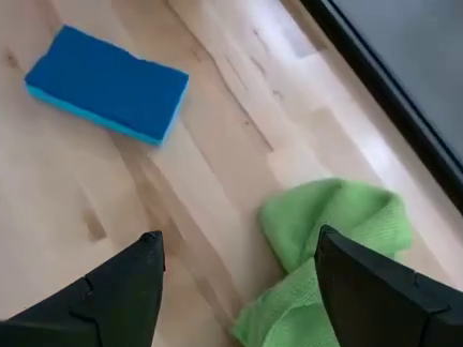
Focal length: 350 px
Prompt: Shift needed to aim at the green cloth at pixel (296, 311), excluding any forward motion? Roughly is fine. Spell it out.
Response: right by one inch, down by three inches

